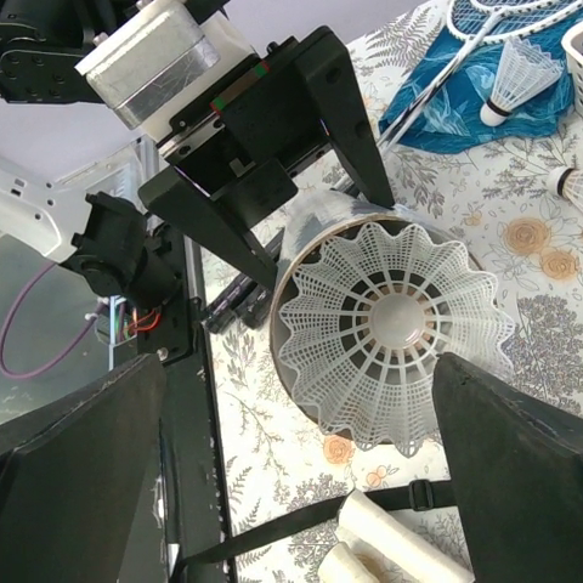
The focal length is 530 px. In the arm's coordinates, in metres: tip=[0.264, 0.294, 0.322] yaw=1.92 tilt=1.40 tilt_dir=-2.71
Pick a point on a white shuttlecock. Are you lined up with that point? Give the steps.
White shuttlecock: pixel (392, 323)
Going straight down, the gripper lands at: (301, 366)
Offset right in the image ≈ 0.024 m
Offset up in the image ≈ 0.016 m
Image right, in the arm's axes = (cos(yaw), sin(yaw)) = (cos(1.92), sin(1.92)) = (-0.342, 0.940)
Image up, in the arm's axes = (-sin(yaw), cos(yaw)) = (-0.940, -0.342)
Move = offset right × image right + offset up × image up = 0.024 × (-0.342, 0.940) + 0.016 × (-0.940, -0.342) = (-0.023, 0.017) m
Goal = tip + move = (0.264, 0.294) + (-0.023, 0.017) = (0.241, 0.311) m
Length of the move = √((-0.023)² + 0.017²) = 0.029 m
Lined up (within 0.02 m)? 0.029 ≥ 0.02, so no
